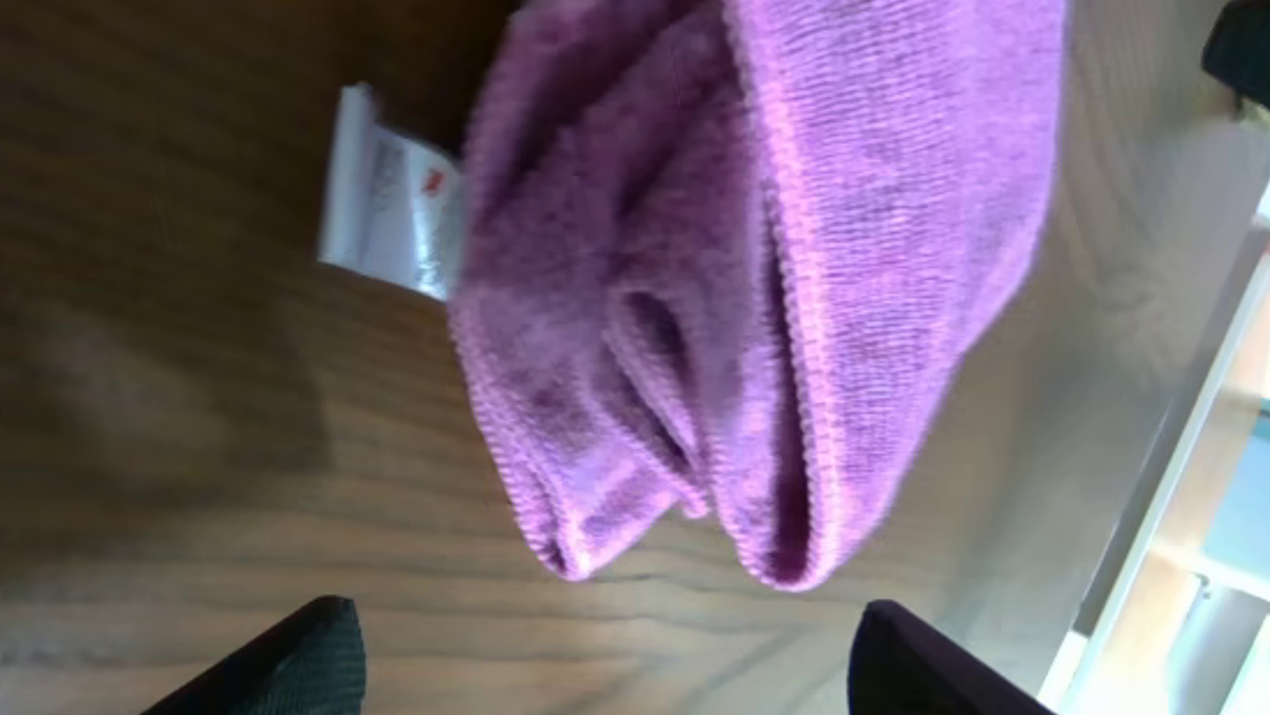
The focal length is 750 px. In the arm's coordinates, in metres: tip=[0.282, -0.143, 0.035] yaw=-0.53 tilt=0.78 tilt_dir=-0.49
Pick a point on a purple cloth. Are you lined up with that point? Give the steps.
Purple cloth: at (766, 119)
Where the gripper would land if lowered straight down: (393, 486)
Offset right in the image ≈ 0.042 m
Offset up in the image ≈ 0.059 m
Image right, in the arm's axes = (cos(yaw), sin(yaw)) = (cos(-0.53), sin(-0.53)) = (0.863, -0.506)
Image up, in the arm's axes = (-sin(yaw), cos(yaw)) = (0.506, 0.863)
Move = offset right × image right + offset up × image up = 0.042 × (0.863, -0.506) + 0.059 × (0.506, 0.863) = (0.066, 0.030) m
Goal = tip + move = (0.282, -0.143) + (0.066, 0.030) = (0.348, -0.113) m
Length of the move = √(0.066² + 0.030²) = 0.072 m
Lined up (within 0.02 m)? 0.072 ≥ 0.02, so no
